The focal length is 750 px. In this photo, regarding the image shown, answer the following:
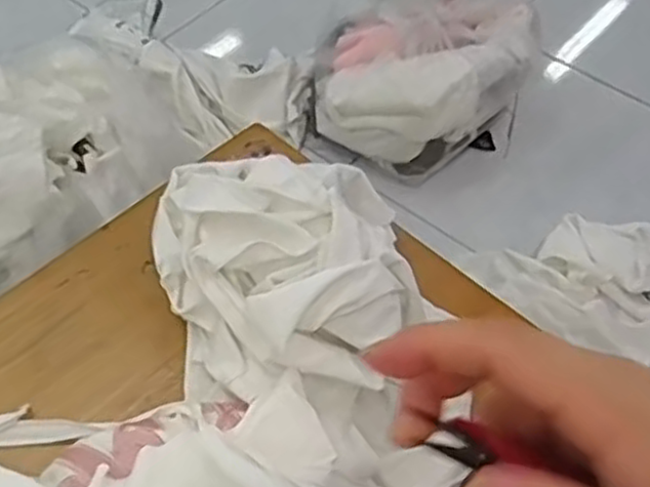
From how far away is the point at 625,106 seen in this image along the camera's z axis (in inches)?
44.68

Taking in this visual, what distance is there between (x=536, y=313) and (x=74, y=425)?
49.3 centimetres

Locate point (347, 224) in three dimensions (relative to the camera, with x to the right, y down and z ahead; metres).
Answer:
(0.016, -0.014, 0.553)

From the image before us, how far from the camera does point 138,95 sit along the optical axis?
3.098ft

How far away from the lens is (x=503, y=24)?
3.318 feet

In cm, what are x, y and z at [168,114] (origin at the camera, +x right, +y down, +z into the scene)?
(-21.5, -17.6, 103.7)

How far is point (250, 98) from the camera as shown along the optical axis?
1.08 m

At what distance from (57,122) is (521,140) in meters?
0.64

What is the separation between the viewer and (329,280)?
1.762 ft

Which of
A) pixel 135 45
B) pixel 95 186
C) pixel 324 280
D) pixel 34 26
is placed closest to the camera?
pixel 324 280

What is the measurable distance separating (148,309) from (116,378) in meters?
0.07

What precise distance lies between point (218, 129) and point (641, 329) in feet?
2.02

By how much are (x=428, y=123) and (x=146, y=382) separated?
0.52 metres

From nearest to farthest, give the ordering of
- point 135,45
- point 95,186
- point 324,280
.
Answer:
point 324,280, point 95,186, point 135,45

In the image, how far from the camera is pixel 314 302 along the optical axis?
1.771ft

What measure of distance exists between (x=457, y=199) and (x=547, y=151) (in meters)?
0.16

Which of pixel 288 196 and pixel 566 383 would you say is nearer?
pixel 566 383

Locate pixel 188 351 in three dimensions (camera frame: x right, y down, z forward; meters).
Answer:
(-0.117, 0.092, 0.635)

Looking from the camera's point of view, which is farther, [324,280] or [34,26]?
[34,26]

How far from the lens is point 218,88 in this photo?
1.08 m

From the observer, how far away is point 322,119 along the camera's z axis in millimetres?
1065

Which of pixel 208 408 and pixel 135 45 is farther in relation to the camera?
pixel 135 45

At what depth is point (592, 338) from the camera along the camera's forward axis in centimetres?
80.1
